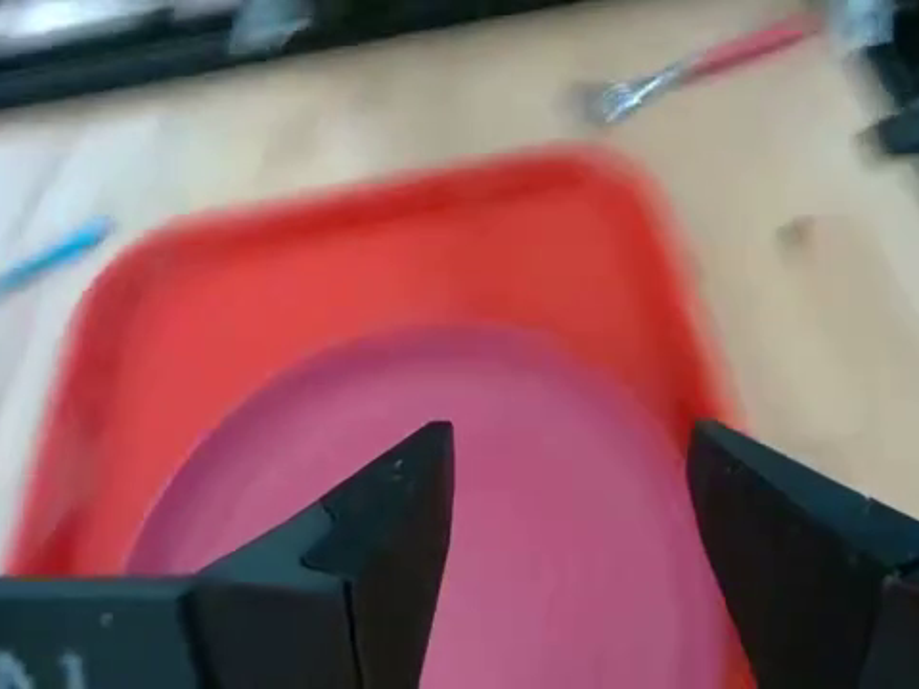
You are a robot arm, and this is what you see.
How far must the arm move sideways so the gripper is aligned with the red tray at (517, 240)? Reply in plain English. Centering the tool tip on the red tray at (517, 240) calls for a sideways translation of 1.0 cm left.
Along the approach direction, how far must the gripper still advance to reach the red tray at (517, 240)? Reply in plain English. Depth-wise, along the approach, the red tray at (517, 240) lies in front of the fingers by 28.2 cm.
